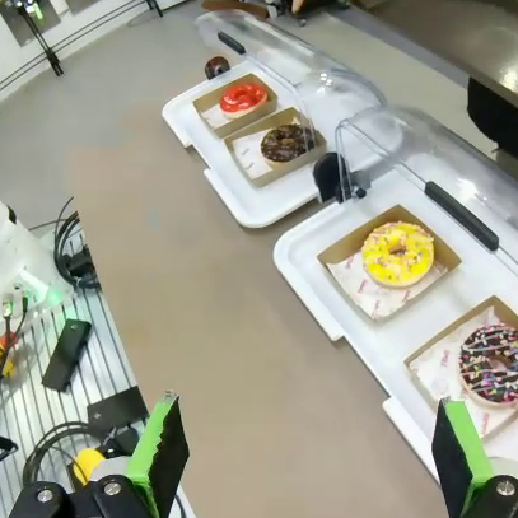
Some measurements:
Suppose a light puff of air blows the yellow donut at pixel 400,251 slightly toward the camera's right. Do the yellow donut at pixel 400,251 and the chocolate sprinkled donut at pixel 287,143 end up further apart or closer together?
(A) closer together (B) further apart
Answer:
B
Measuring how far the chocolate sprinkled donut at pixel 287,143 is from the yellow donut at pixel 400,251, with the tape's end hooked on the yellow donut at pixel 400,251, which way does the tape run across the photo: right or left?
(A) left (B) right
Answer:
A
